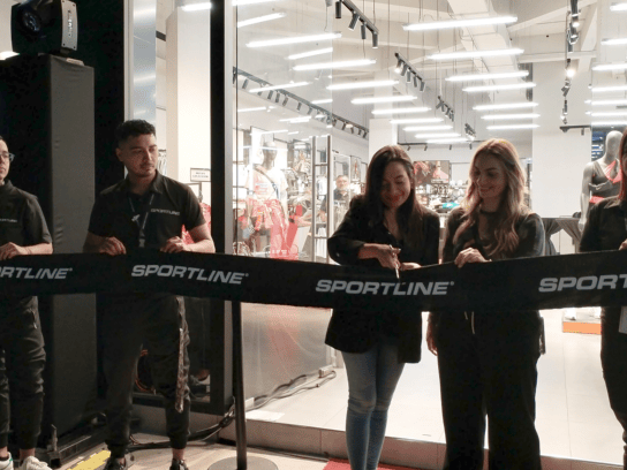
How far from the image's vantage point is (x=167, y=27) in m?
6.70

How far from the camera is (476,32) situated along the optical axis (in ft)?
37.8

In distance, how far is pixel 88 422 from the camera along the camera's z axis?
3371 mm

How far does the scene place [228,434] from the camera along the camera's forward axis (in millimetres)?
3422

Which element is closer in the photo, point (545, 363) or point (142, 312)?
point (142, 312)

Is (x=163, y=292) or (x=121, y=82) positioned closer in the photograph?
(x=163, y=292)

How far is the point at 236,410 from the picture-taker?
2878 millimetres

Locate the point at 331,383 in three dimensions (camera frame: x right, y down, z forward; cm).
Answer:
(12, 105, 439)

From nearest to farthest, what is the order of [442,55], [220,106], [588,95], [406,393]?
[220,106]
[406,393]
[442,55]
[588,95]

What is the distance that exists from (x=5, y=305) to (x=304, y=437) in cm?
164

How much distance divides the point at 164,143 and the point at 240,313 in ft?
19.5

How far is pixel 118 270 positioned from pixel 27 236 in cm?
58

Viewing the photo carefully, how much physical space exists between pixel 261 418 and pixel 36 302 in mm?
1375

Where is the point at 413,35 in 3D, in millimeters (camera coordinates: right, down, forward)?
(2311, -4657, 14371)

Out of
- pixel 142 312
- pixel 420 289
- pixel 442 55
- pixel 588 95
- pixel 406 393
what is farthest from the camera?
pixel 588 95

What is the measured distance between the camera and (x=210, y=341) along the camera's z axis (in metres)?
3.54

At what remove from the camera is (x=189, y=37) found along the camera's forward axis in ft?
21.5

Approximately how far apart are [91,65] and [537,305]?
274 centimetres

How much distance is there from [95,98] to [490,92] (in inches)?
680

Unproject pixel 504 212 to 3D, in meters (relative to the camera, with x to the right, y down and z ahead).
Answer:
(0.68, -0.08, 2.23)

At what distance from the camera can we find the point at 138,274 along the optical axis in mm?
2494

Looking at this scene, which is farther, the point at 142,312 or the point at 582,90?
the point at 582,90

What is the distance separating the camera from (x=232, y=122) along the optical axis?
3477mm
